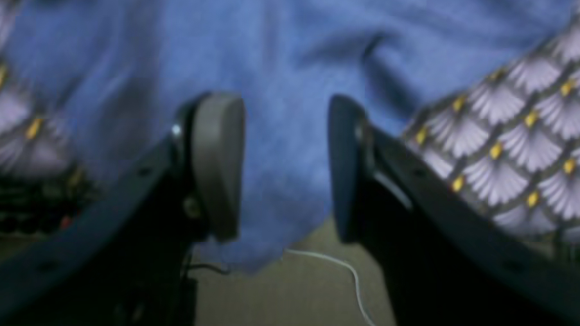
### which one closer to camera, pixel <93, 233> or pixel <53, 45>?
Pixel <93, 233>.

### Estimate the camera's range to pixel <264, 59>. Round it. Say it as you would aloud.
Sixteen centimetres.

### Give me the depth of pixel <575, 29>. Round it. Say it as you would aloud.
Eighteen centimetres.

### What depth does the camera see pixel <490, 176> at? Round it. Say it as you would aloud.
Eighteen centimetres.

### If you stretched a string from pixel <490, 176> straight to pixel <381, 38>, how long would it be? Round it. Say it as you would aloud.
Nine centimetres.

